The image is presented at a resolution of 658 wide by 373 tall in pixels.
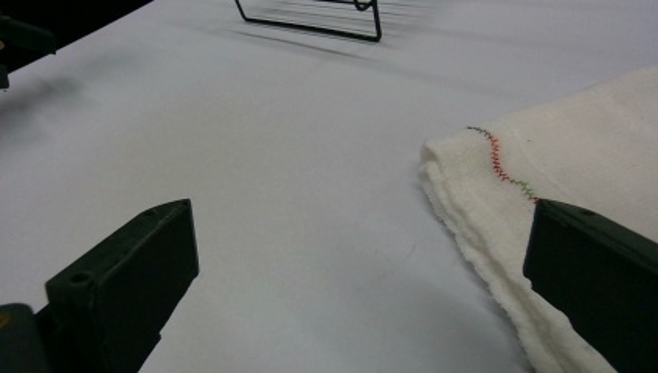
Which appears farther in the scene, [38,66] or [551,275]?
[38,66]

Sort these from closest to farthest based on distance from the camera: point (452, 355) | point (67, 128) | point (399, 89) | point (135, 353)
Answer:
point (135, 353), point (452, 355), point (399, 89), point (67, 128)

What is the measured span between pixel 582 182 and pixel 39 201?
1.161 feet

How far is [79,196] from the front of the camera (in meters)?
0.25

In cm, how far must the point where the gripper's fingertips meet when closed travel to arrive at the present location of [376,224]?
5.9

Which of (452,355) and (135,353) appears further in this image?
(452,355)

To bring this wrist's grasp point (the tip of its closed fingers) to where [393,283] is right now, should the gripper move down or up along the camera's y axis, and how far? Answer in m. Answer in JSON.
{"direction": "down", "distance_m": 0.036}

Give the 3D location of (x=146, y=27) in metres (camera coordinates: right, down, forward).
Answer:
(-0.265, -0.231, 0.488)

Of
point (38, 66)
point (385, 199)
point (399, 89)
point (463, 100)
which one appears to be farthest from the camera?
point (38, 66)

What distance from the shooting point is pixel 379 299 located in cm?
14.3

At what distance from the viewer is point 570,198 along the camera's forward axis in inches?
5.97

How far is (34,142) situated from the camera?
325mm

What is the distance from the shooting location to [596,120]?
0.18 m

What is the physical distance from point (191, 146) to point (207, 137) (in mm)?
13

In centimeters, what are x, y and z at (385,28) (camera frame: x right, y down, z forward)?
(5.2, -14.3, 30.5)

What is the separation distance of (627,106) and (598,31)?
0.279 feet

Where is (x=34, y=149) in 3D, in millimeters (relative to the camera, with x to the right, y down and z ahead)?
(-275, -34, 313)

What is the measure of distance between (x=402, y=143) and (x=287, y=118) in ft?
0.30

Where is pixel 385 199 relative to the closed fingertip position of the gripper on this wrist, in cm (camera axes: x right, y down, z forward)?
(2.1, 0.1, 6.5)

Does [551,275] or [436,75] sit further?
[436,75]

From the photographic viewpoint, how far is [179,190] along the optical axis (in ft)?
0.73

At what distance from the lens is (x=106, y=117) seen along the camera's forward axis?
32.3 cm

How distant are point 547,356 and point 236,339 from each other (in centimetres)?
11.6

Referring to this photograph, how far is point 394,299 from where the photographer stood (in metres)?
0.14

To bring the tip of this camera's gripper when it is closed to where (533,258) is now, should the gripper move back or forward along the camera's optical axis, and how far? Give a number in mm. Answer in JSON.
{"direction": "back", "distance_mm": 28}

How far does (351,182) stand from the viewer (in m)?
0.19

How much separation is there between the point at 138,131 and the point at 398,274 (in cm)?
25.5
